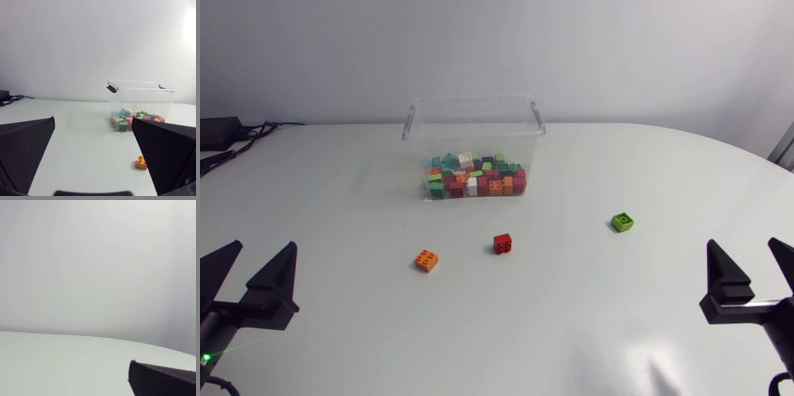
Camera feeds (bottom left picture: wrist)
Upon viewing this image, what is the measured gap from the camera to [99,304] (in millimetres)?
826

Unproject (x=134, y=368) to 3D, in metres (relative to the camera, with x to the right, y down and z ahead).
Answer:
(0.018, 0.033, 0.101)

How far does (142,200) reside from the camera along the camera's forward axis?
79.8 cm

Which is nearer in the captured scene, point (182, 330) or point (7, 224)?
point (7, 224)

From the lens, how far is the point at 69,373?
504 mm

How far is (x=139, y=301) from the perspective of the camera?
33.73 inches

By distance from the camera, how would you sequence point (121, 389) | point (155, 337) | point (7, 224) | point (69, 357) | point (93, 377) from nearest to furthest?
point (121, 389), point (93, 377), point (69, 357), point (7, 224), point (155, 337)

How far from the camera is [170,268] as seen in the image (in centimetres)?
86.3

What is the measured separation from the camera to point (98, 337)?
803mm

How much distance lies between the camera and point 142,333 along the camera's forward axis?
2.898 ft

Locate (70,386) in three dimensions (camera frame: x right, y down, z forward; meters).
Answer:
(-0.054, 0.190, 0.440)

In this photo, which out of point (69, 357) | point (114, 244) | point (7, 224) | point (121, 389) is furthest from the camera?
point (114, 244)

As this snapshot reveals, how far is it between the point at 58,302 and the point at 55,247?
0.200 metres

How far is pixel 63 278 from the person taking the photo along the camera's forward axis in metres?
0.782

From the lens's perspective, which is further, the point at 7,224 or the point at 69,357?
the point at 7,224

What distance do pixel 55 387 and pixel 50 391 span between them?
0.019m

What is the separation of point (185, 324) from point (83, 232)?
0.582 metres

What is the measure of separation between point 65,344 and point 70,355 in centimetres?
9.5

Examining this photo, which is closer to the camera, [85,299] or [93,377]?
[93,377]

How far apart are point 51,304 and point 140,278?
1.159 ft

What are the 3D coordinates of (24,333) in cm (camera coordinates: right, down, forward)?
(-26.0, 12.7, 74.4)

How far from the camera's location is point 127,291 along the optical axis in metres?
0.840

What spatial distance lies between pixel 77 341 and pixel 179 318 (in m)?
0.461
